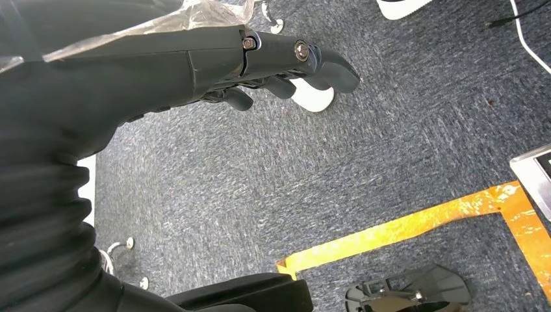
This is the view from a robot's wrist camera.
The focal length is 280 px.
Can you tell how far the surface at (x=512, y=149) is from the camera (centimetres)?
~41.2 centimetres.
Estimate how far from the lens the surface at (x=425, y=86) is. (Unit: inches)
~19.6 inches.
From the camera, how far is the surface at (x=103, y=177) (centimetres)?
~116.2 centimetres.
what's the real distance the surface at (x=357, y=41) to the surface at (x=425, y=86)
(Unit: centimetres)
~17.7 centimetres.
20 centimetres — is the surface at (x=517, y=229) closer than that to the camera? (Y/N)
N.
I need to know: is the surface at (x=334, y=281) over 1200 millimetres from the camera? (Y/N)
N.
